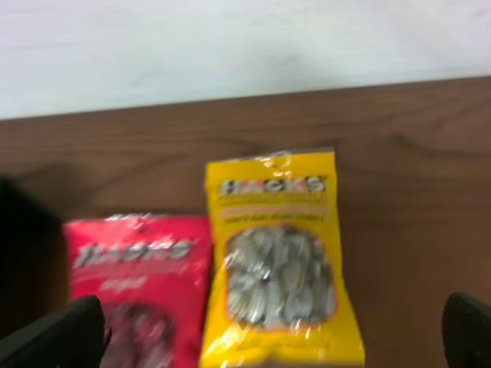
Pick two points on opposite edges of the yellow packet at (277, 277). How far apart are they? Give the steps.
Physical size ≈ 16.3 cm
Edges: (272, 155), (282, 361)
Size in the image = √((282 − 272)² + (361 − 155)²) = 206 px
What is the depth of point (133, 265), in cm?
26.5
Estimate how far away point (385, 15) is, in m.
0.341
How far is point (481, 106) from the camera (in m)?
0.358
